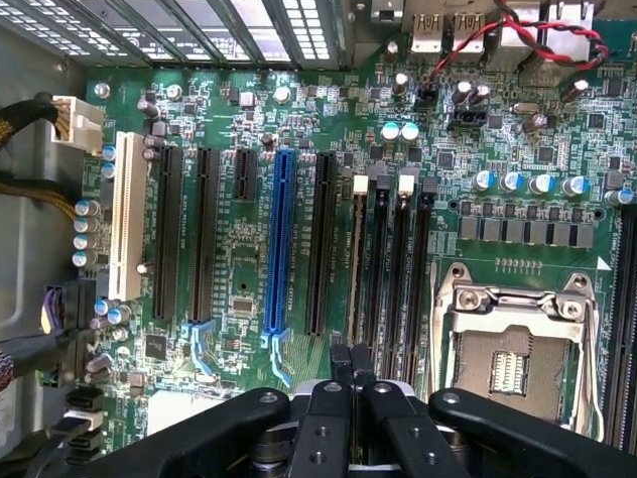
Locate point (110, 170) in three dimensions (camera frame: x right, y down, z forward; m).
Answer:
(-0.109, -0.036, 0.207)

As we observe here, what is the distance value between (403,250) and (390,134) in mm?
56

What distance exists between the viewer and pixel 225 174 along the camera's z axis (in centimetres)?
20.8

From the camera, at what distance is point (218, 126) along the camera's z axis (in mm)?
208

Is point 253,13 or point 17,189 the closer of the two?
point 253,13

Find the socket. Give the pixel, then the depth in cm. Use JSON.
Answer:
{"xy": [513, 350], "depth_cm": 18.9}

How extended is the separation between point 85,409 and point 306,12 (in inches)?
8.93

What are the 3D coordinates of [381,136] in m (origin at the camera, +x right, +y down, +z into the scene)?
(0.031, -0.050, 0.195)

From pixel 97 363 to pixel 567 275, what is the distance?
0.244 m

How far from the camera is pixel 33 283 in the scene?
198mm

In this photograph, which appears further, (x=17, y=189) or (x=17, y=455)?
(x=17, y=455)

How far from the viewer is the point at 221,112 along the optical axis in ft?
0.680

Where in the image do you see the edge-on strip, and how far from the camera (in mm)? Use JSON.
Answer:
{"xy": [356, 259], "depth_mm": 195}

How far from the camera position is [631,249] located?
0.178 metres

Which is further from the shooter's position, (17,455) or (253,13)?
(17,455)

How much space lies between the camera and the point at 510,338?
188 millimetres

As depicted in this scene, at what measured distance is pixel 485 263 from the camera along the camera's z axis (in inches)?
7.55

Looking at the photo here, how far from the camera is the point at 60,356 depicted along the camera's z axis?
0.557 ft

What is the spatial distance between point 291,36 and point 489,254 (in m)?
0.134
